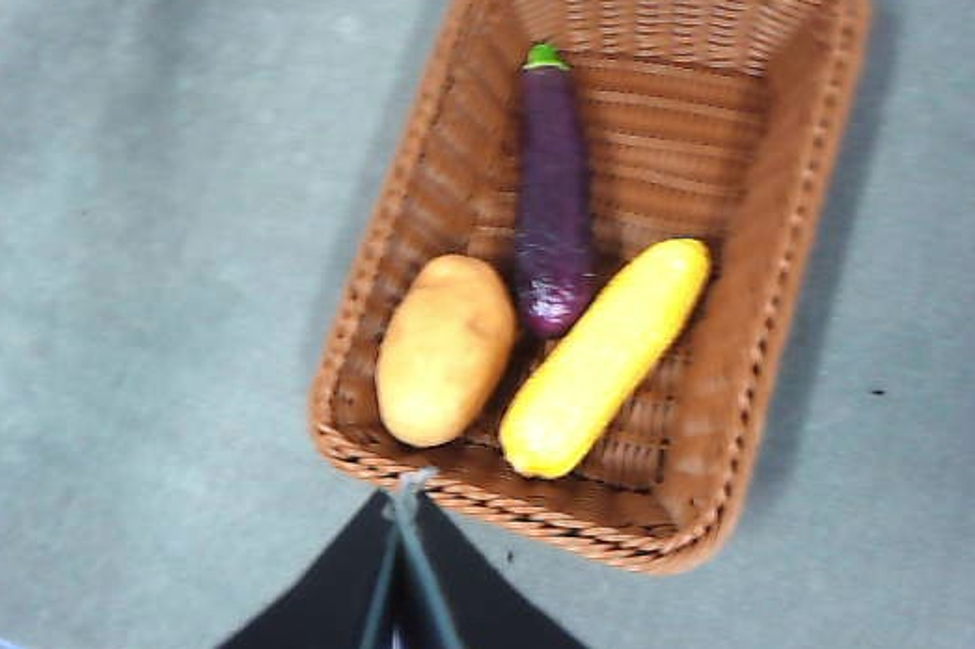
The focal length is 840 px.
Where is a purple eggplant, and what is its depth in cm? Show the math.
Pixel: (552, 200)
Opposite edges: (517, 192), (590, 192)
Span in the image = 590 − 517 = 73 px
Real span ≈ 3.5 cm
Distance = focal length × real span / span in the image = 840 × 3.5 / 73 = 40.3 cm
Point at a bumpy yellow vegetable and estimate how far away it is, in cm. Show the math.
Pixel: (604, 359)
Opposite edges: (514, 470), (697, 241)
Span in the image = √((697 − 514)² + (470 − 241)²) = 293 px
Real span ≈ 13.4 cm
Distance = focal length × real span / span in the image = 840 × 13.4 / 293 = 38.4 cm
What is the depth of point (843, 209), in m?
0.41
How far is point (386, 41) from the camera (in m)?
0.51
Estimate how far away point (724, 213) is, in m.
0.42
